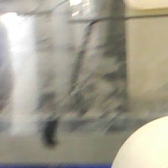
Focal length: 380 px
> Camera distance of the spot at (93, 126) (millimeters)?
The spot at (93, 126) sits about 531 mm away.
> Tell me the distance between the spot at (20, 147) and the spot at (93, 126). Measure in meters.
Just about 0.110 m.
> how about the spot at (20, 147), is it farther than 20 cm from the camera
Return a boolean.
true
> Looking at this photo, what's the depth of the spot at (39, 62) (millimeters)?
735 mm or so.
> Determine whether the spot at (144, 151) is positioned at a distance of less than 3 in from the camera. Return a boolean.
false
